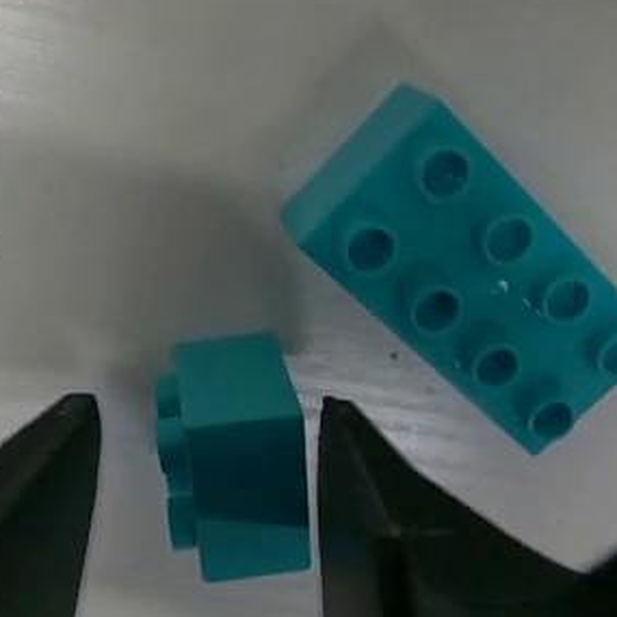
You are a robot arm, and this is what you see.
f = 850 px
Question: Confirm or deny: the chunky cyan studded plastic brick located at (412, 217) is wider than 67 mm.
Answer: No

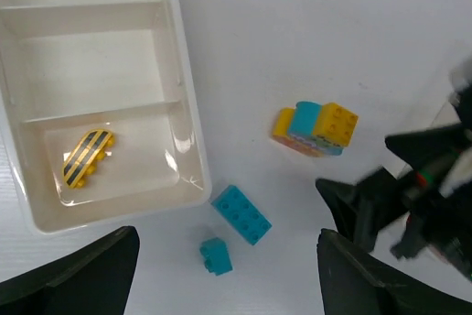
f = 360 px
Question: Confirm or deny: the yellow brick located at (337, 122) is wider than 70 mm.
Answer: No

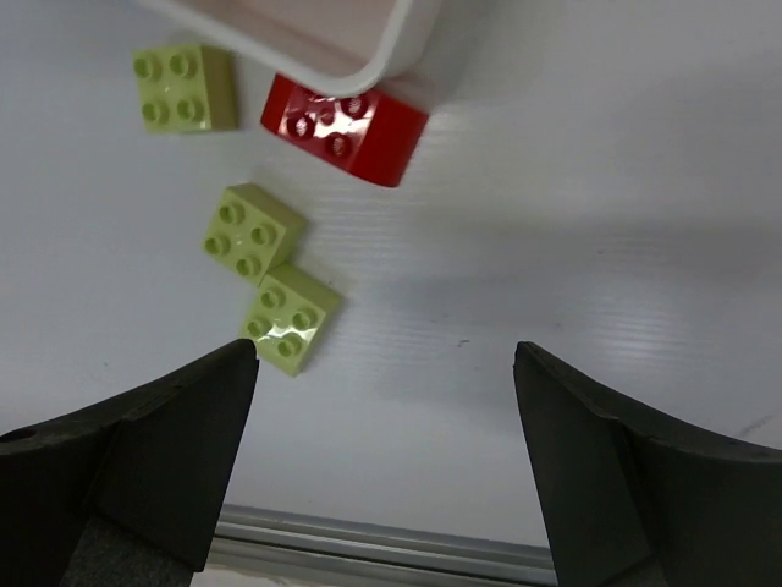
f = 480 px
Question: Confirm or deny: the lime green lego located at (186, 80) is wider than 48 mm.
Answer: No

